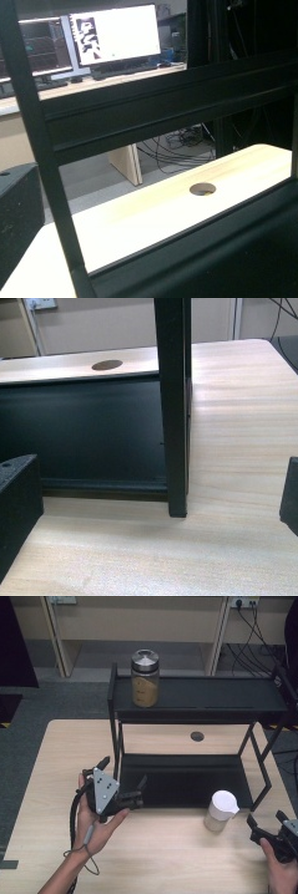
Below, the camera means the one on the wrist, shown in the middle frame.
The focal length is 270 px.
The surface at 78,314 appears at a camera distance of 41.5 in.
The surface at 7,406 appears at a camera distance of 8.0 in.
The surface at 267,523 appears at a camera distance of 4.1 in.
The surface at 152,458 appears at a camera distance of 5.2 in.
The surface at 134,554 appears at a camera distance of 3.8 in.
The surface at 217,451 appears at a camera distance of 5.7 in.
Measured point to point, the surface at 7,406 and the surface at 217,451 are 6.3 in apart.
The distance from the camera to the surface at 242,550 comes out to 3.8 in.
